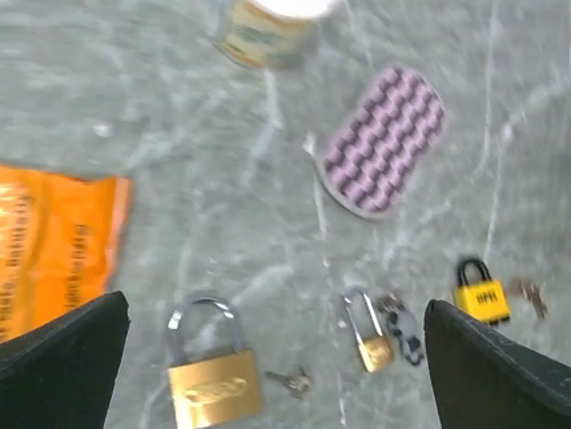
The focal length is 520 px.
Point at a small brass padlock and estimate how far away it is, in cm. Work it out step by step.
Pixel: (376, 351)
Edges: (349, 290), (382, 367)
Apparent size = √((382 - 349)² + (367 - 290)²) = 84 px
Physical size ≈ 7.4 cm
Distance from the camera = focal length × physical size / apparent size = 520 × 7.4 / 84 = 45.8 cm
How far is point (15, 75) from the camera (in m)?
0.390
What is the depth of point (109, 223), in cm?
38.6
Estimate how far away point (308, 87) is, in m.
0.477
